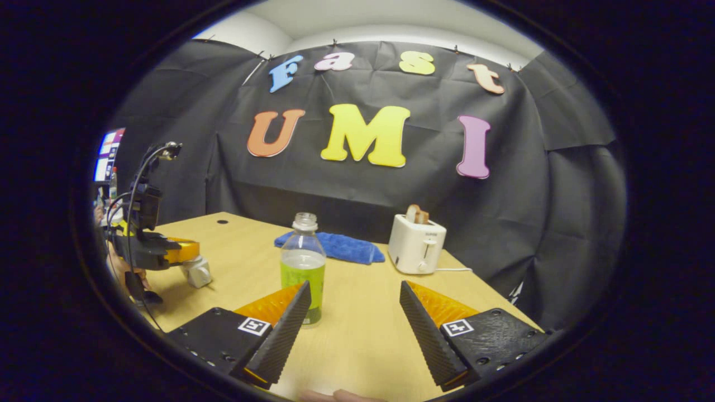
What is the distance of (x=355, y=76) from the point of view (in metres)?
0.697

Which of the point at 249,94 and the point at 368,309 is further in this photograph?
the point at 249,94

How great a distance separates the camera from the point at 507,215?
0.539 m

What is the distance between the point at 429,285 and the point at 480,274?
1.355 feet

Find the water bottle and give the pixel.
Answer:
(303, 268)

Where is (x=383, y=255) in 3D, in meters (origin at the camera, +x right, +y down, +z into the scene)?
(0.076, 0.184, 0.548)

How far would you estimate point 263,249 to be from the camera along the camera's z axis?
47.5 centimetres

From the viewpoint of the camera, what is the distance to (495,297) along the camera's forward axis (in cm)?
28.6

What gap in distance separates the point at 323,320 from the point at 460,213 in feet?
2.033

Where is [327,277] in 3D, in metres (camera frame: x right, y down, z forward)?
(-0.078, 0.196, 0.392)

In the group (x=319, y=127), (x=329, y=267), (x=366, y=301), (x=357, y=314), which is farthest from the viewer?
(x=319, y=127)

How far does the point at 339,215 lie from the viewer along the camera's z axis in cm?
71.3

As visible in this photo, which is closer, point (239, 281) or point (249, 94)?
point (239, 281)

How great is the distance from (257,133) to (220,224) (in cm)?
56.3

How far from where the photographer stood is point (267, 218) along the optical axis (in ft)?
2.553

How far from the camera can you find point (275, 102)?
0.770 meters

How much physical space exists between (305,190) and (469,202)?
0.671 meters

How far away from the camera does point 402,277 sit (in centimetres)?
43.8
